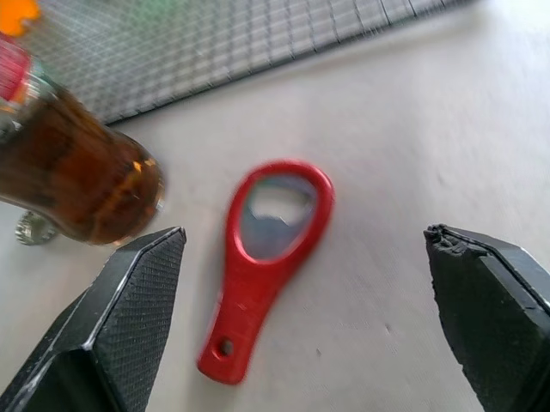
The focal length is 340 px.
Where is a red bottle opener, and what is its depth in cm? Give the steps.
Position in the image: (266, 248)
Edge pixels: (200, 370), (304, 162)
Span in pixels = sqrt((304 - 200)^2 + (370 - 162)^2) = 233 px
True span: about 9.2 cm
Depth = focal length * true span / span in pixels = 340 * 9.2 / 233 = 13.4 cm
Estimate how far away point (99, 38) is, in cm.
28.2
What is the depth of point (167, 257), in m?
0.091
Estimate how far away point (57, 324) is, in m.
0.062
